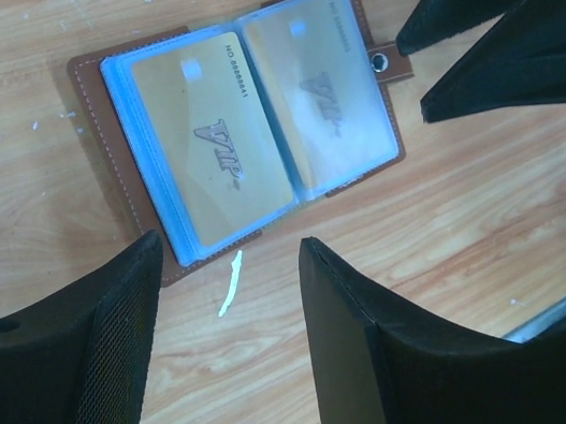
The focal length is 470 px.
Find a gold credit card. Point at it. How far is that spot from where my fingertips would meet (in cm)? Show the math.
Where the fingertips would meet: at (231, 247), depth: about 14.9 cm
Gold credit card: at (196, 83), depth: about 20.3 cm
Forward = object depth - fingertip depth = 20.3 - 14.9 = 5.4 cm
Right of the fingertips: about -1.6 cm
Down from the fingertips: about -6.5 cm
Straight-line distance = sqrt(forward^2 + right^2 + down^2) = sqrt(5.4^2 + (-1.6)^2 + (-6.5)^2) = 8.6 cm
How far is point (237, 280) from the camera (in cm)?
23.2
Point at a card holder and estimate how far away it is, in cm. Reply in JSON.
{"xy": [126, 155], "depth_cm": 19.4}
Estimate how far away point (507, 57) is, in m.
0.154
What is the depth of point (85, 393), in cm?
7.4
